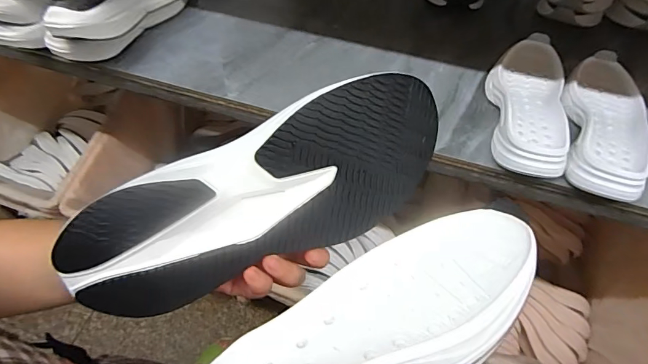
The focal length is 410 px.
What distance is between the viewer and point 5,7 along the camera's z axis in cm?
58.4

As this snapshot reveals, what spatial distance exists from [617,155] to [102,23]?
2.271ft

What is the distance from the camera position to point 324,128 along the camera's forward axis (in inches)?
11.30

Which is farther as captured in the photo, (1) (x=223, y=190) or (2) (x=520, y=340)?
(2) (x=520, y=340)

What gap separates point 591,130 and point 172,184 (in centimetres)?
52.9

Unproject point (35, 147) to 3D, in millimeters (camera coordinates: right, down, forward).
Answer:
(-968, -115, 1371)

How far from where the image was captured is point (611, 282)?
132.5cm

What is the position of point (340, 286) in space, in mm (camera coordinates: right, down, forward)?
(13, 80, 315)

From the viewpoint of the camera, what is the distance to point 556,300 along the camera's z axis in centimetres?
114.1

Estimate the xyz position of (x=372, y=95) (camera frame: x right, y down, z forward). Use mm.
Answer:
(35, -62, 294)

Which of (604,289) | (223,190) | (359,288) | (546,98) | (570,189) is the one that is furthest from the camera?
(604,289)

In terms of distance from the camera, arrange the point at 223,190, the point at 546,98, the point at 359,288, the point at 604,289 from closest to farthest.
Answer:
1. the point at 223,190
2. the point at 359,288
3. the point at 546,98
4. the point at 604,289

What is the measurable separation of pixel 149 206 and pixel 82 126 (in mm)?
1282

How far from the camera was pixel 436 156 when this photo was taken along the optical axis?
1.807 ft

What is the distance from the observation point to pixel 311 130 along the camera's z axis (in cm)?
28.5

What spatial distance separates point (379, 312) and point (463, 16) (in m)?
0.648

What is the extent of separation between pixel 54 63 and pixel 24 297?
0.488 m

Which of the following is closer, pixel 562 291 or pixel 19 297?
pixel 19 297

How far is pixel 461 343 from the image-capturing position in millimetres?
246

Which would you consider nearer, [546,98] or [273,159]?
[273,159]

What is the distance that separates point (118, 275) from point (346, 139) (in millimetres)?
181

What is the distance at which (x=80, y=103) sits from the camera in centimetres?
159.1

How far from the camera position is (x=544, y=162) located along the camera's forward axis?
0.497 m
